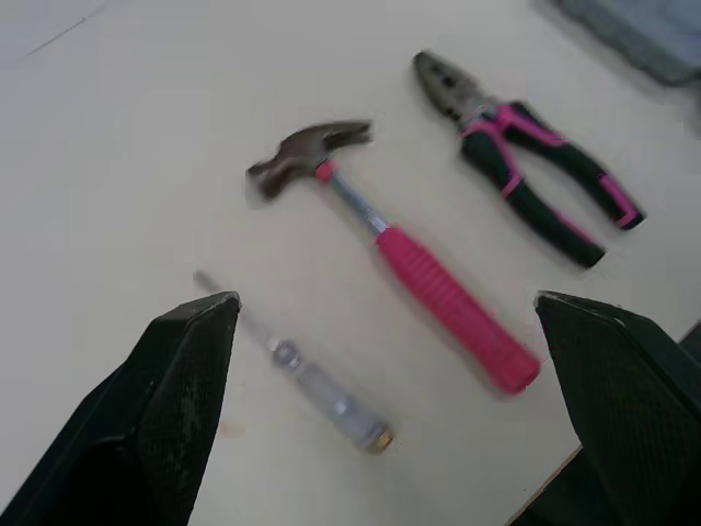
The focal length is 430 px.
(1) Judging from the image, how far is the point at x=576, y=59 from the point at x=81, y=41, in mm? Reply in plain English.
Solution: The distance of the point at x=576, y=59 from the point at x=81, y=41 is about 321 mm.
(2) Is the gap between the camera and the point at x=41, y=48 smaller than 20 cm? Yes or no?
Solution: no
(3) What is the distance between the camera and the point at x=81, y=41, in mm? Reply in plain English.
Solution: From the lens, the point at x=81, y=41 is about 287 mm away.
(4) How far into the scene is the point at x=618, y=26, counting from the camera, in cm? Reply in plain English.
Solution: Looking through the camera, the point at x=618, y=26 is about 26 cm away.
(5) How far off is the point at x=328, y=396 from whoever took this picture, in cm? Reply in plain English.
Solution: In camera coordinates, the point at x=328, y=396 has a depth of 21 cm.
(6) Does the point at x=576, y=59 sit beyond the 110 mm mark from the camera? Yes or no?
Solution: yes
